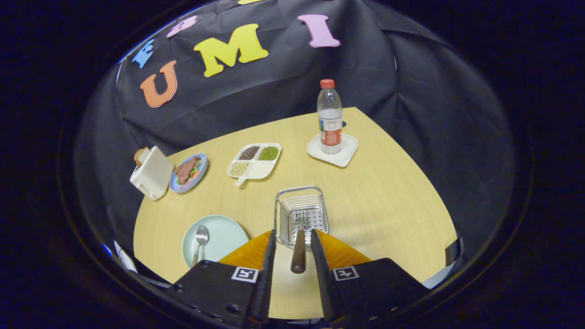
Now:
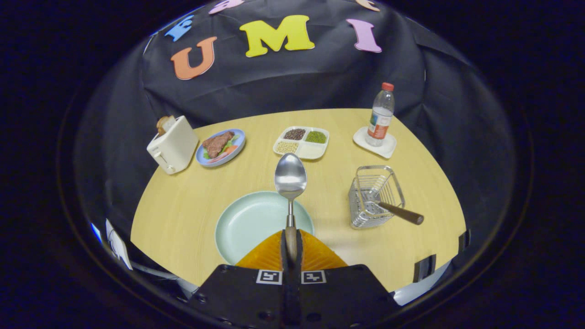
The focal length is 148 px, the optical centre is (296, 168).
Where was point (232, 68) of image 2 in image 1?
[194, 90]
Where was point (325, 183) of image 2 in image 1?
[270, 204]
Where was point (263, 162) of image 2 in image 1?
[220, 185]
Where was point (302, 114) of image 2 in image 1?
[263, 128]
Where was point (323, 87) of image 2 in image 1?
[284, 96]
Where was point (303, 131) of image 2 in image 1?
[257, 149]
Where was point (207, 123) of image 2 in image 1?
[182, 147]
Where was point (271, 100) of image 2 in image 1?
[235, 117]
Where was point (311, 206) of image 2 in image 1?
[258, 226]
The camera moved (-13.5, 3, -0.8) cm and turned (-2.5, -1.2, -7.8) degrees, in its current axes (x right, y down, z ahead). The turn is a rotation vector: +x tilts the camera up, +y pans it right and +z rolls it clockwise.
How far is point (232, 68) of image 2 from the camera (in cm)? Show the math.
Match in image 1: (194, 90)
Lens distortion: too large to triangulate
Depth by eye ≈ 53.5 cm
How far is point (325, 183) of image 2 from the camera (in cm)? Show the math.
Match in image 1: (270, 204)
Lens distortion: too large to triangulate
Depth by eye ≈ 34.6 cm
